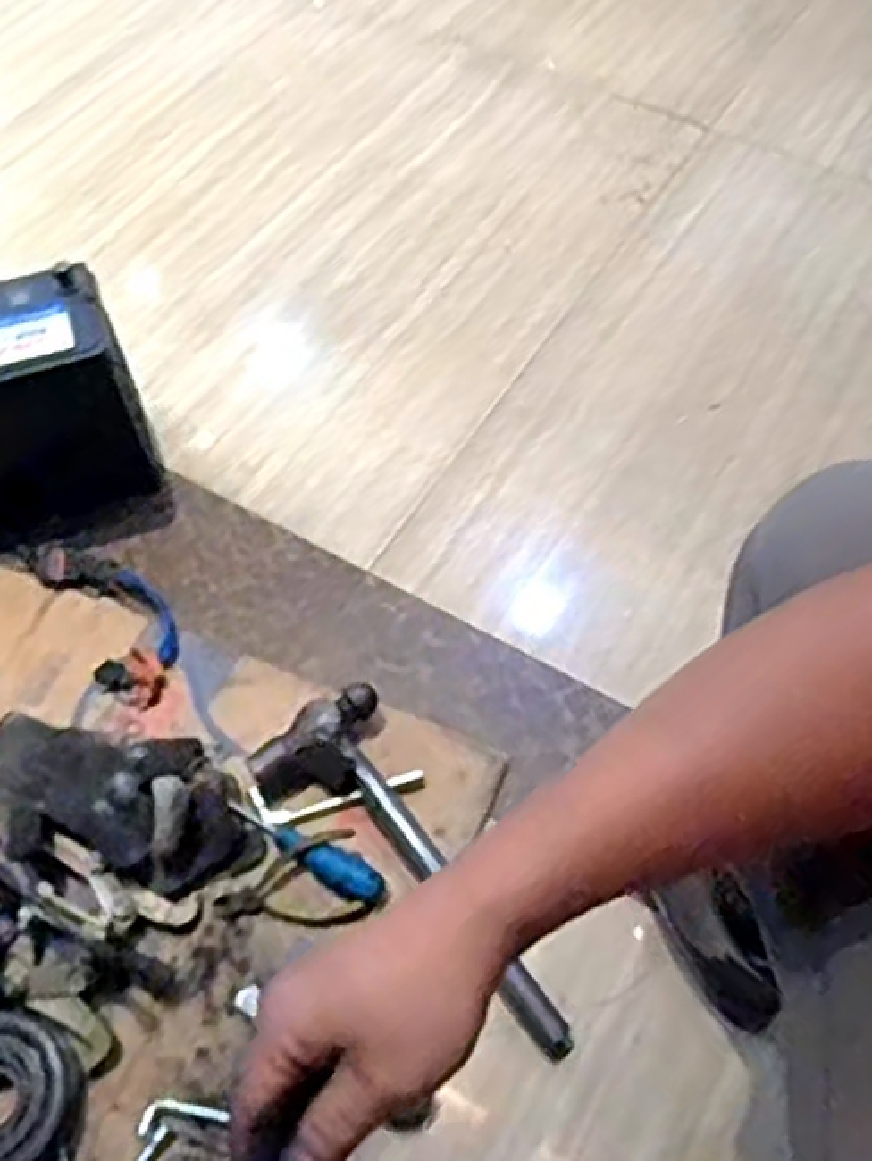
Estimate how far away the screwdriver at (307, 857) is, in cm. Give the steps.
Edge pixels: (235, 806), (380, 906)
True size parallel to the image plane ≈ 14.2 cm
Size in the image = sqrt((380 - 235)^2 + (906 - 806)^2) = 176 px
Focal length ≈ 1100 px
Distance from the camera = focal length * true size / size in the image = 1100 * 14.2 / 176 = 88.8 cm
